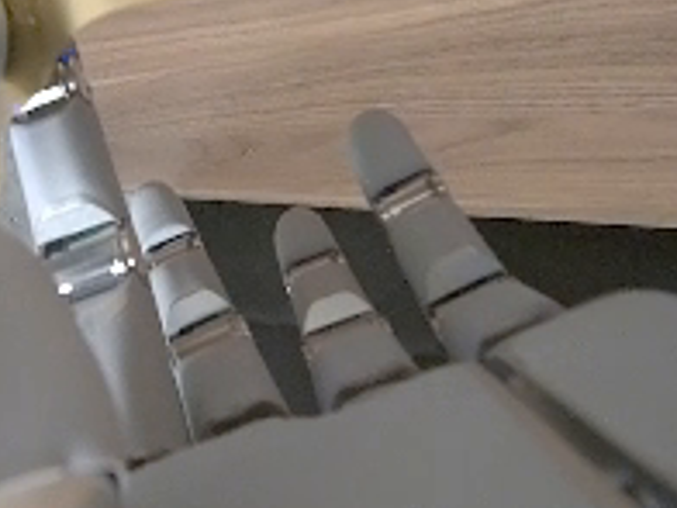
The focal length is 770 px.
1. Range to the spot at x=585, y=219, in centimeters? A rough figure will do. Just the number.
51
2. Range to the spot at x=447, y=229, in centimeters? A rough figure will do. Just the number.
15
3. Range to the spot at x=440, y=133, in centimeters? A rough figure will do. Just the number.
50
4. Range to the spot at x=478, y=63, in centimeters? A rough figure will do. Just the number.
43
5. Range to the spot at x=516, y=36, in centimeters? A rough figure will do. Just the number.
41
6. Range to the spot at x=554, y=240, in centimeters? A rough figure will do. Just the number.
54
